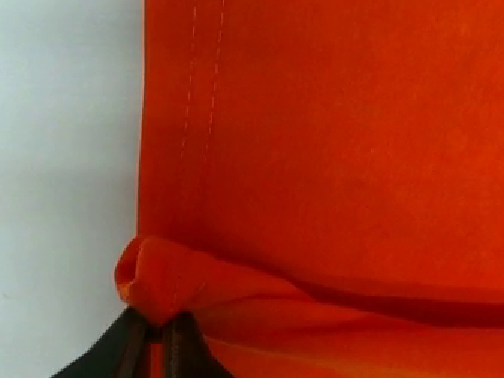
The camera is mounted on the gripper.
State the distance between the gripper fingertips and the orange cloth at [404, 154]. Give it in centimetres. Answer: 7.2 centimetres
